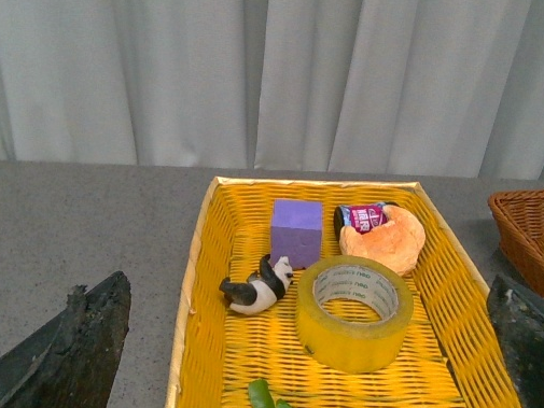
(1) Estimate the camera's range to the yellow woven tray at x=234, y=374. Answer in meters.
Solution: 0.381 m
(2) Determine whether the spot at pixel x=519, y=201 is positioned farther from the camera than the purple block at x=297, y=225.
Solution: Yes
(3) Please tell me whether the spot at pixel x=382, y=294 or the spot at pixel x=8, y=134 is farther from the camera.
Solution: The spot at pixel x=8, y=134
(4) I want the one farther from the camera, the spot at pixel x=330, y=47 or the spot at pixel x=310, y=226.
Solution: The spot at pixel x=330, y=47
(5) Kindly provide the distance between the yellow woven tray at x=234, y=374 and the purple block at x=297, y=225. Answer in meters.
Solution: 0.171 m
